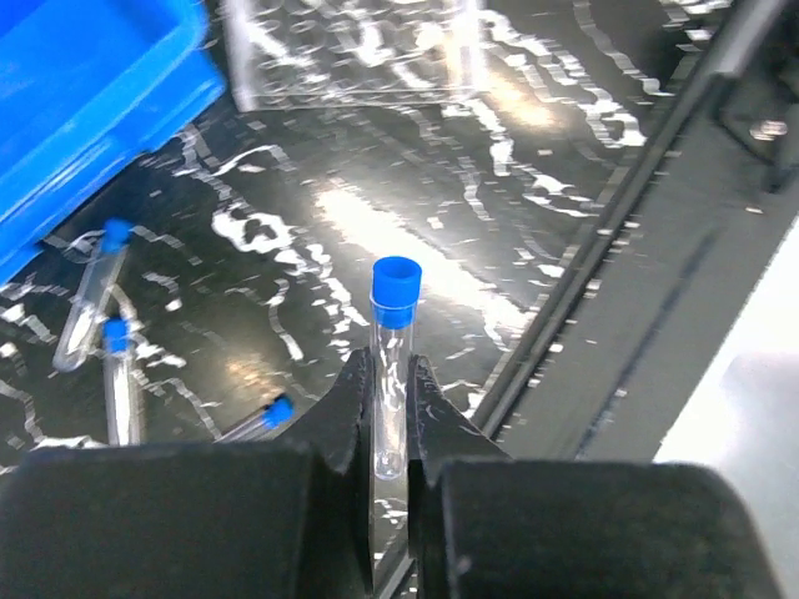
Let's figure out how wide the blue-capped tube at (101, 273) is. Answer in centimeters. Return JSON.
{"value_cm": 1.6}
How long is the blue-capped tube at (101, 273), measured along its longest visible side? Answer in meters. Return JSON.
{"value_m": 0.092}
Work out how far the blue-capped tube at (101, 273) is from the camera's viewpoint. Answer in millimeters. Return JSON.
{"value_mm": 270}
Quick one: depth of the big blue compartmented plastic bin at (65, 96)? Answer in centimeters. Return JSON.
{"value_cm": 25.4}
